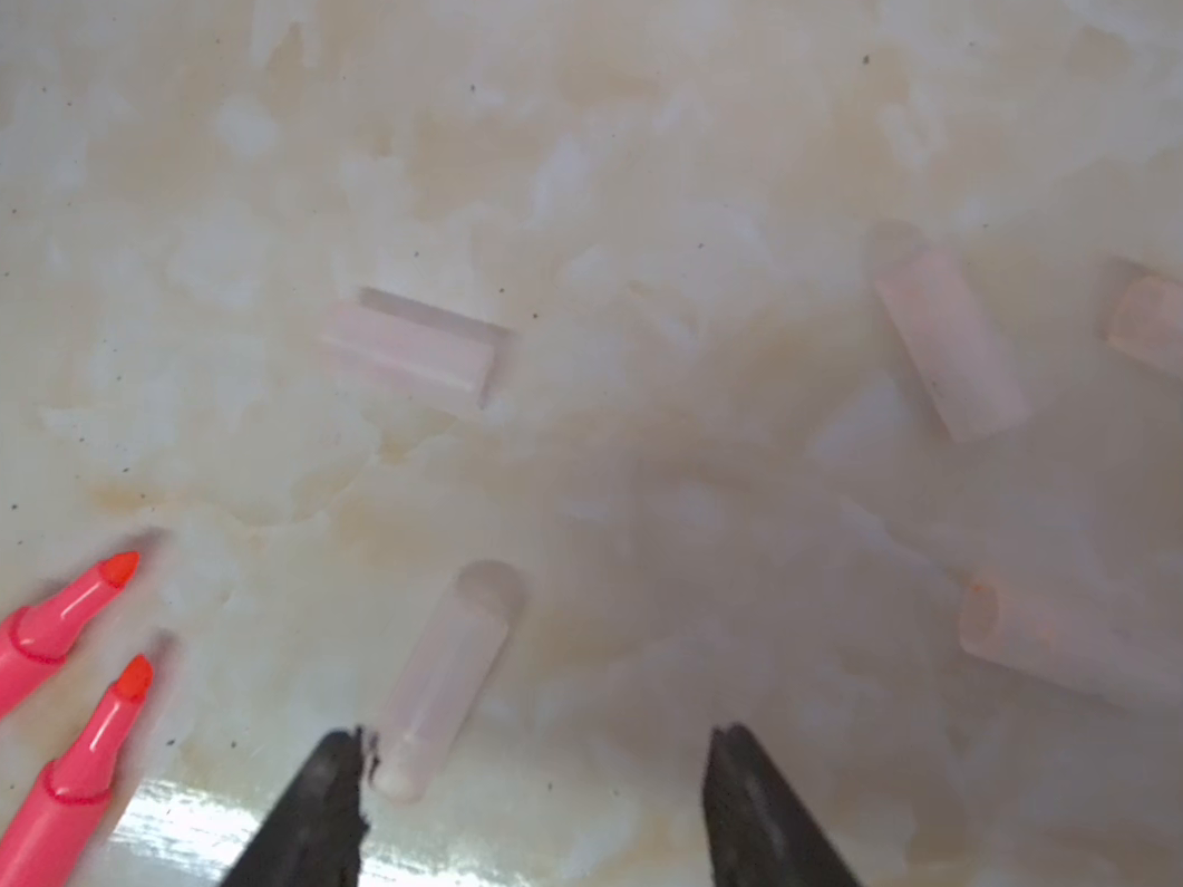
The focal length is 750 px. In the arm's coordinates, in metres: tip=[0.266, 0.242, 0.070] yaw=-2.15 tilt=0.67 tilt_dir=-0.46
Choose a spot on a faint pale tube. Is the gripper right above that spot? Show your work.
Faint pale tube: pixel (428, 707)
Spot straight below the gripper: (552, 665)
Gap right in the picture: about -0.027 m
Gap up in the picture: about -0.008 m
Picture right, in the arm's axes = (cos(yaw), sin(yaw)) = (cos(-2.15), sin(-2.15)) = (-0.547, -0.837)
Picture up, in the arm's axes = (-sin(yaw), cos(yaw)) = (0.837, -0.547)
Move = gap right * picture right + gap up * picture up = -0.027 * (-0.547, -0.837) + (-0.008) * (0.837, -0.547) = (0.008, 0.027) m
New position = tip + move = (0.266, 0.242) + (0.008, 0.027) = (0.274, 0.269) m
Distance to move = sqrt(0.008^2 + 0.027^2) = 0.028 m
Lined up (within 0.02 m)? 0.028 >= 0.02, so no
